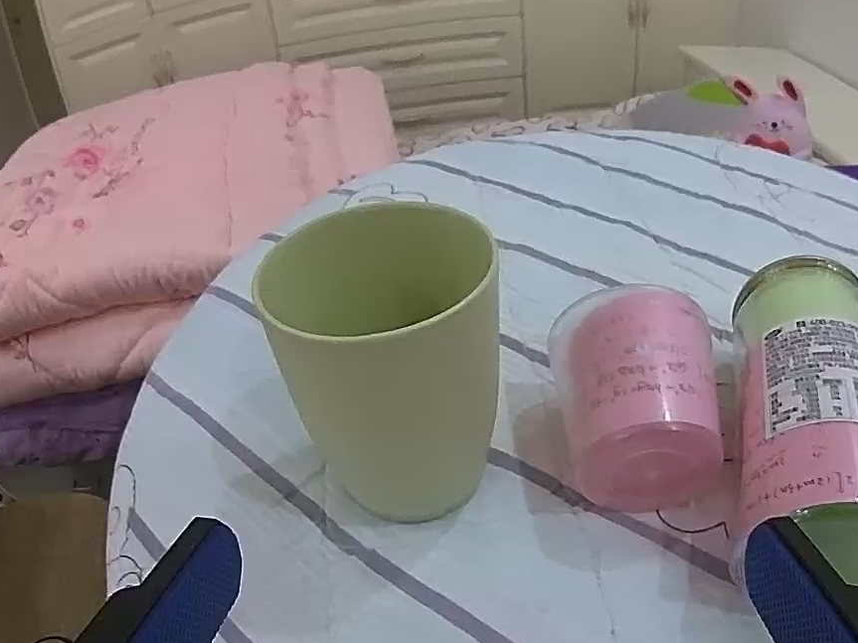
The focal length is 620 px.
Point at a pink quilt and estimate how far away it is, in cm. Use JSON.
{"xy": [135, 221], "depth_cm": 77.6}
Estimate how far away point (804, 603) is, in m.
0.083
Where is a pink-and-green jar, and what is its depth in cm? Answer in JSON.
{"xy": [821, 429], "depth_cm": 17.2}
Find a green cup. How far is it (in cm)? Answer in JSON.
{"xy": [389, 365], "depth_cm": 17.1}
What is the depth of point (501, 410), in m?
0.272
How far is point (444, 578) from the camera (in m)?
0.210
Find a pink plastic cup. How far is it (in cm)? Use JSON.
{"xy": [642, 404], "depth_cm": 20.2}
